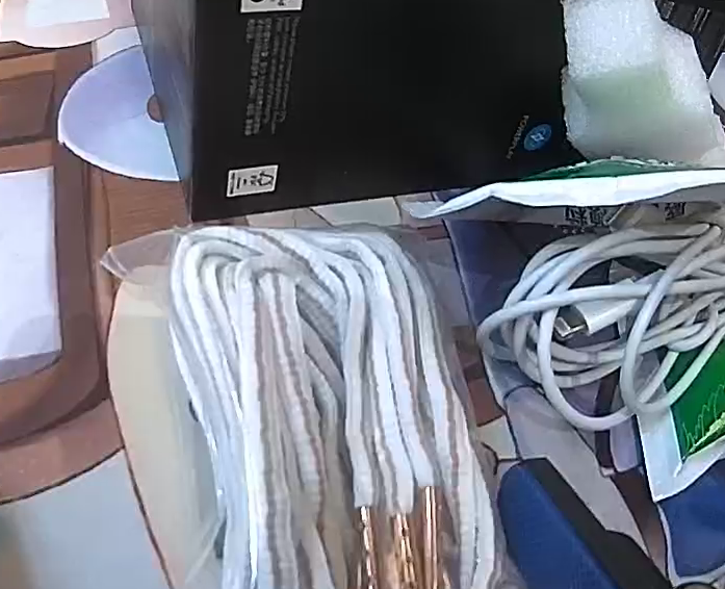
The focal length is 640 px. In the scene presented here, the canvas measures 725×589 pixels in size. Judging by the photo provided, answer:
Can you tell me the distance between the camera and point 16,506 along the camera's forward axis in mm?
104

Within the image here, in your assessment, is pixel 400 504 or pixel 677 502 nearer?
pixel 400 504

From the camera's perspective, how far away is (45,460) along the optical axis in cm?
11.2

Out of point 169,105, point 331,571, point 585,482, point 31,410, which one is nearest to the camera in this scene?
point 331,571

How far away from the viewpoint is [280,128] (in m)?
0.142

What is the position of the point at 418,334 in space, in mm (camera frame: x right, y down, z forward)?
(10, 7, 117)

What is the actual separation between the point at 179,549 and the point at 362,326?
0.054m

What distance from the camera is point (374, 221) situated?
0.560ft

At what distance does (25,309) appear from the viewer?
0.131 m

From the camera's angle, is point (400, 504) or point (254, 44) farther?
point (254, 44)

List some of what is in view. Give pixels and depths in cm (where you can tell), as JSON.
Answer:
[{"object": "coiled white cable", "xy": [673, 296]}, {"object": "open-topped black box", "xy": [371, 56], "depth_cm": 13.5}, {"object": "white foam block", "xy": [637, 77], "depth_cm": 12.7}]

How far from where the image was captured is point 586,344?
137 mm

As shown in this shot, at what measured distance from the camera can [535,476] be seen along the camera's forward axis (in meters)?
0.107

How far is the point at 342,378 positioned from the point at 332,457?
0.049 feet

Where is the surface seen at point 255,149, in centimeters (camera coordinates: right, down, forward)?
(-2.4, -3.4, 14.5)

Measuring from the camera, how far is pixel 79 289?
138 millimetres

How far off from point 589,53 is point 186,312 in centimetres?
10.0

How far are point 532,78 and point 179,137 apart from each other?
9.3 cm
